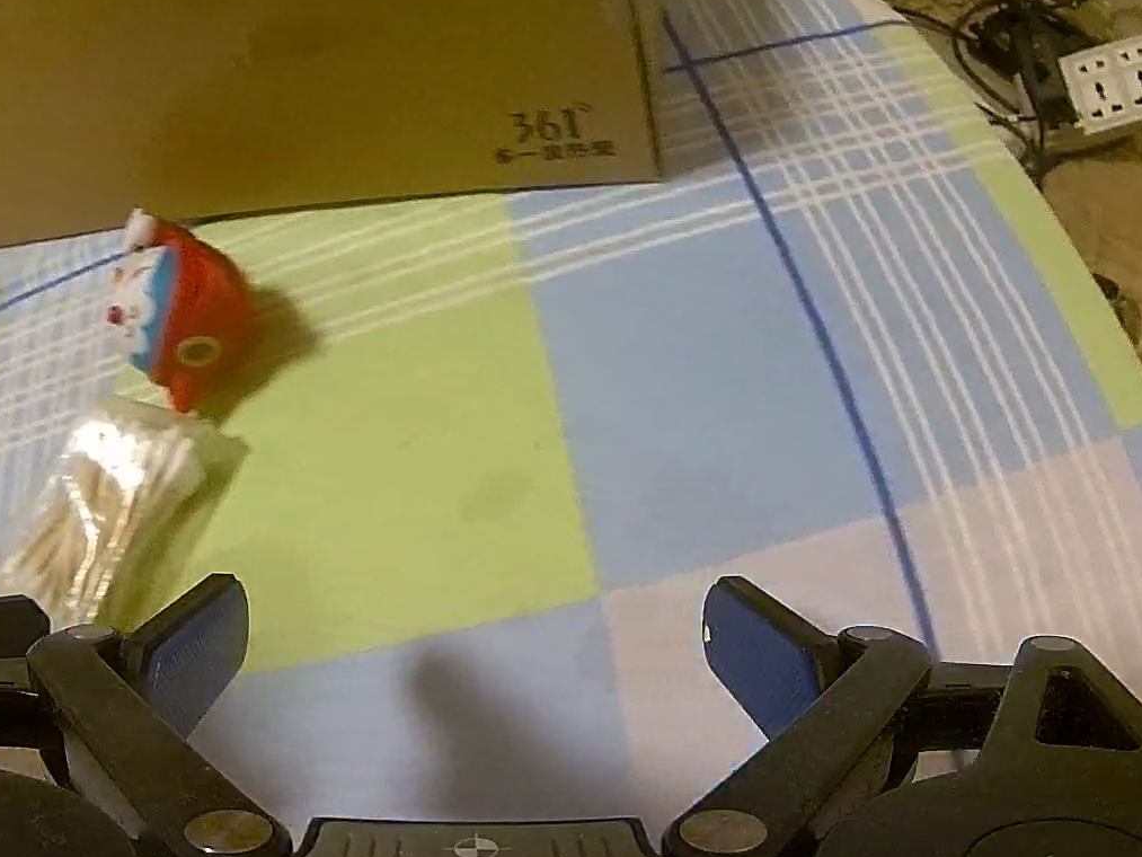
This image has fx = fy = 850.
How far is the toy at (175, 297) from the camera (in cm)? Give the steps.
Physical span ≈ 3.8 cm
Opposite edges: (130, 343), (221, 252)
Span in pixels = √((221 - 130)² + (343 - 252)²) = 129 px
Depth = focal length × physical span / span in pixels = 850 × 3.8 / 129 = 25.0 cm
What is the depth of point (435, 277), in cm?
26.2
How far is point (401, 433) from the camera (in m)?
0.238
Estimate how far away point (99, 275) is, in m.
0.312
